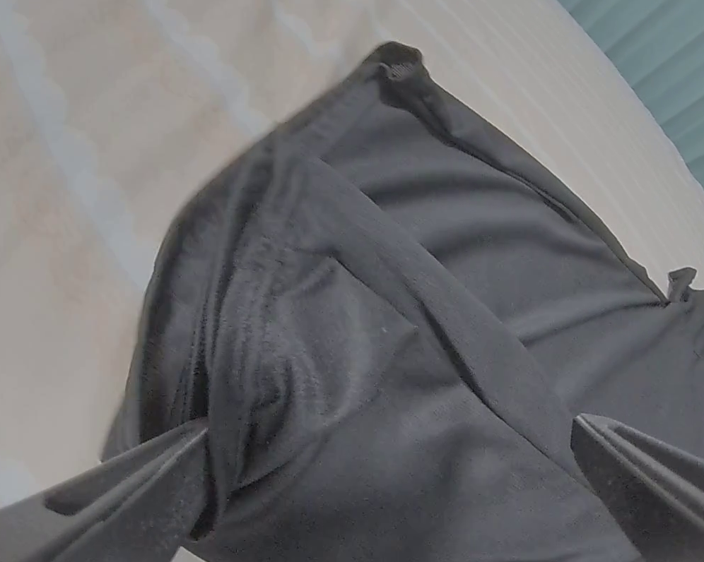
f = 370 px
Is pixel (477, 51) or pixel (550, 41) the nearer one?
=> Pixel (477, 51).
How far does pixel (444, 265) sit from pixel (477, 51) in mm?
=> That's roughly 277mm.
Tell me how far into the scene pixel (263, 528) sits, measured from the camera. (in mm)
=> Approximately 108mm.
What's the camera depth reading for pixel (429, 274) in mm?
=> 157mm or so.
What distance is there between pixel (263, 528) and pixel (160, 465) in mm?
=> Straight line: 55mm.
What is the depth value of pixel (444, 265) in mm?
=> About 178mm.
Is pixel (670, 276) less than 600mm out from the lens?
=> yes
